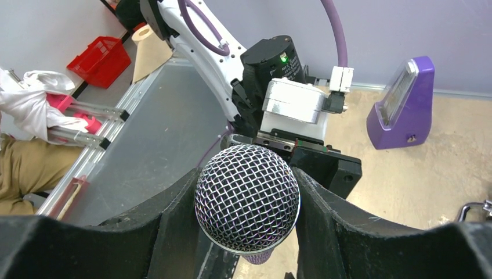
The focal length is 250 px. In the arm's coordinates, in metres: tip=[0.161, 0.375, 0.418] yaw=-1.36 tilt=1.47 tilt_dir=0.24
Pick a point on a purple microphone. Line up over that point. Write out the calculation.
Purple microphone: at (246, 194)
Going straight down, the gripper lands at: (247, 187)
Gap right in the picture ≈ 0.010 m
Gap up in the picture ≈ -0.022 m
Picture right, in the arm's axes = (cos(yaw), sin(yaw)) = (cos(-1.36), sin(-1.36)) = (0.209, -0.978)
Picture up, in the arm's axes = (-sin(yaw), cos(yaw)) = (0.978, 0.209)
Move = gap right × picture right + gap up × picture up = 0.010 × (0.209, -0.978) + (-0.022) × (0.978, 0.209) = (-0.019, -0.014) m
New position = tip + move = (0.161, 0.375) + (-0.019, -0.014) = (0.142, 0.361) m
Length of the move = √((-0.019)² + (-0.014)²) = 0.024 m
Already lined up (within 0.02 m)? 0.024 ≥ 0.02, so no
